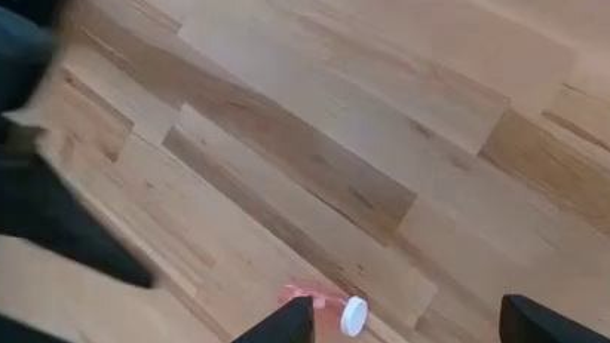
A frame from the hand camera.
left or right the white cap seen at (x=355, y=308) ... left
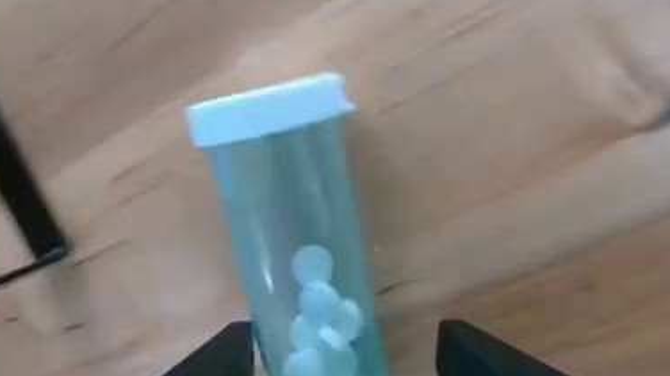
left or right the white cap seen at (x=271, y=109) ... left
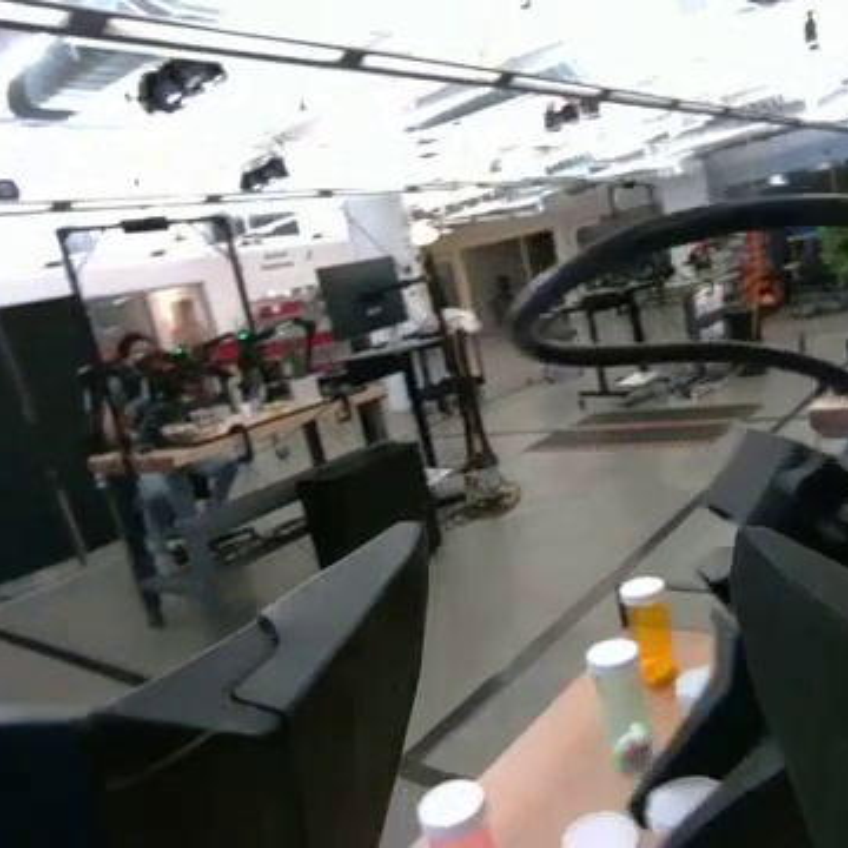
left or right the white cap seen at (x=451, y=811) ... left
